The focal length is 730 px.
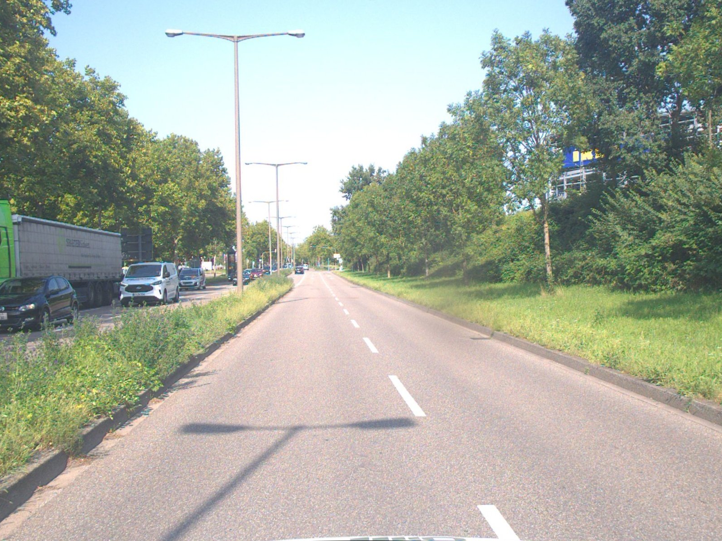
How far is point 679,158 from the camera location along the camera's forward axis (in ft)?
94.1

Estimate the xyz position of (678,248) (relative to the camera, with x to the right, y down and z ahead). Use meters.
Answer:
(9.43, -0.62, 21.51)

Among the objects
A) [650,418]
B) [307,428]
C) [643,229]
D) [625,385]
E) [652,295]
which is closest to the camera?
[307,428]

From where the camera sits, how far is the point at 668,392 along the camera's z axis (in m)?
8.64

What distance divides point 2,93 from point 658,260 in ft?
68.7

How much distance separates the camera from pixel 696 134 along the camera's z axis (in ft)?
93.2

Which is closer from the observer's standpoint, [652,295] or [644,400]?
[644,400]

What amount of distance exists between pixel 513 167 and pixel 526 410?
742 inches

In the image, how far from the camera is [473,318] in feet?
66.0

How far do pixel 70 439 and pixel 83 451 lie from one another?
133 millimetres

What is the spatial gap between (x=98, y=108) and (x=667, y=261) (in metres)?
29.5

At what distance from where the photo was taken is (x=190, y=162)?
77.4 meters

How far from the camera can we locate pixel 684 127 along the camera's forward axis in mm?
29288

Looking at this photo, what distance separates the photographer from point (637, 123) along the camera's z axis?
33438 mm

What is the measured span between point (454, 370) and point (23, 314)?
1307 cm

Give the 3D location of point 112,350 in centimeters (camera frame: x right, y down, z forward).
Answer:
(-333, 102, 983)

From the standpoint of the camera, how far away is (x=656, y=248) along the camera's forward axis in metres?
21.9

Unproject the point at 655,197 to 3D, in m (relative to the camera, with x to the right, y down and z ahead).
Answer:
(10.40, -2.46, 25.57)

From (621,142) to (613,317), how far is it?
42.7ft

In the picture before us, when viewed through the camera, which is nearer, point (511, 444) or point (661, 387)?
point (511, 444)

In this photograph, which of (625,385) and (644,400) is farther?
(625,385)

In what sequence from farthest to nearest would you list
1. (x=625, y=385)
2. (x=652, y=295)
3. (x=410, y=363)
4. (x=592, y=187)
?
(x=592, y=187)
(x=652, y=295)
(x=410, y=363)
(x=625, y=385)

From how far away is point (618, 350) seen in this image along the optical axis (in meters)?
10.8
